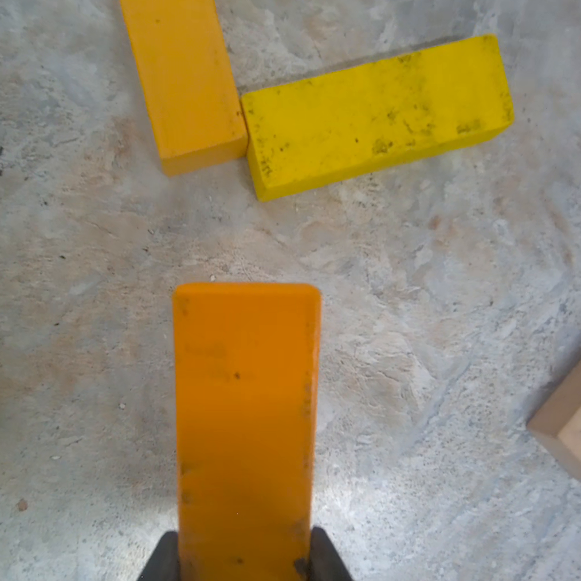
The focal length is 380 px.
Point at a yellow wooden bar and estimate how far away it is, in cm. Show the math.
Position in the image: (349, 123)
Opposite edges: (248, 149), (507, 84)
Size in pixels = √((507 − 248)² + (149 − 84)²) = 267 px
Actual size ≈ 8.8 cm
Depth = focal length × actual size ÷ size in pixels = 380 × 8.8 ÷ 267 = 12.5 cm
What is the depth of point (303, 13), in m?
0.135
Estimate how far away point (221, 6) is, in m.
0.134
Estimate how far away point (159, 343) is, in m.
0.131
